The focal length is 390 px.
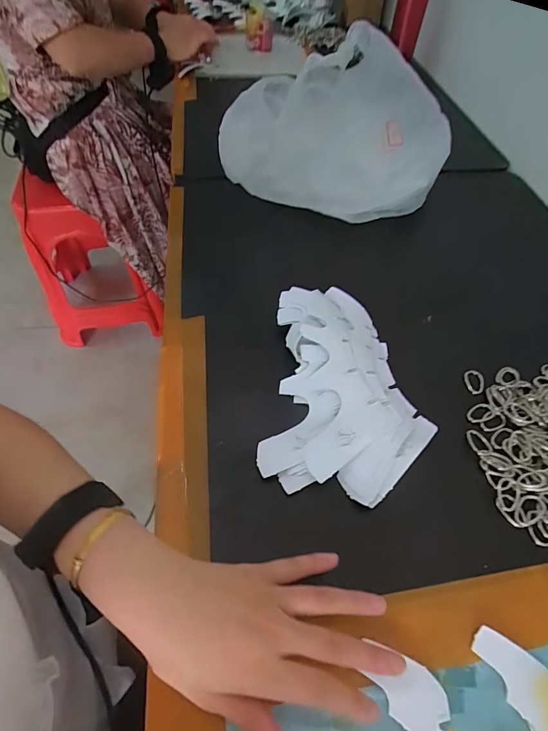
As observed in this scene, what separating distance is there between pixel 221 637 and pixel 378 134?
625mm

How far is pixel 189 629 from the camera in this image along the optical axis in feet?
0.773

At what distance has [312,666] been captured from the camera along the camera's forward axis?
23.9 centimetres

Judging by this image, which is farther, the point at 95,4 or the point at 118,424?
the point at 118,424

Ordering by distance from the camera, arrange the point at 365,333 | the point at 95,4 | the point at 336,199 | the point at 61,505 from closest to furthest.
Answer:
the point at 61,505 < the point at 365,333 < the point at 336,199 < the point at 95,4

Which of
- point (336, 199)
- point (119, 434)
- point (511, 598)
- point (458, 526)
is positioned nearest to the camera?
point (511, 598)

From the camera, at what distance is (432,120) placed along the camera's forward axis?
583 millimetres

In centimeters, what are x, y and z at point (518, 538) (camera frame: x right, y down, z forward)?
(21.0, 14.9, 33.7)

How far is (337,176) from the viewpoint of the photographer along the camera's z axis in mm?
569

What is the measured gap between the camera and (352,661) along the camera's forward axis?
0.798 feet

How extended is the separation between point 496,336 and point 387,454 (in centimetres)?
31.1

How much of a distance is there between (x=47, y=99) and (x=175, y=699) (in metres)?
0.988

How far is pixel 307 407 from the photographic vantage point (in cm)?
39.3

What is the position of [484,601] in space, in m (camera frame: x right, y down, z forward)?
(0.162, 0.182, 0.302)

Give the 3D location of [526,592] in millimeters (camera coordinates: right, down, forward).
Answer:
(198, 178, 307)

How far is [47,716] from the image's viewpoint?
255 mm

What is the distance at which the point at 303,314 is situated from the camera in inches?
17.11

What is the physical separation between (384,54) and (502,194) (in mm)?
277

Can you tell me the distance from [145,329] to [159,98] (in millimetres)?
620

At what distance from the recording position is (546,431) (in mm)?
379

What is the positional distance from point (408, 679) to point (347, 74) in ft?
2.029

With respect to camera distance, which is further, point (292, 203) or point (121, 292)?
point (121, 292)

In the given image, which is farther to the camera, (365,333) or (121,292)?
(121,292)
